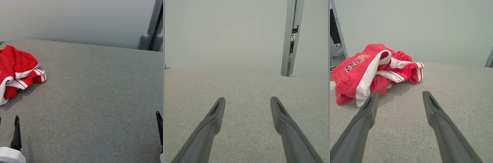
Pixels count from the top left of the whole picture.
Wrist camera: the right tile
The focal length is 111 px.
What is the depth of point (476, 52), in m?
0.654
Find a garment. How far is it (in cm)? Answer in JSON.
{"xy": [372, 70], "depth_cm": 19.3}
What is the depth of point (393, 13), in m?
0.631
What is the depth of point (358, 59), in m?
0.256
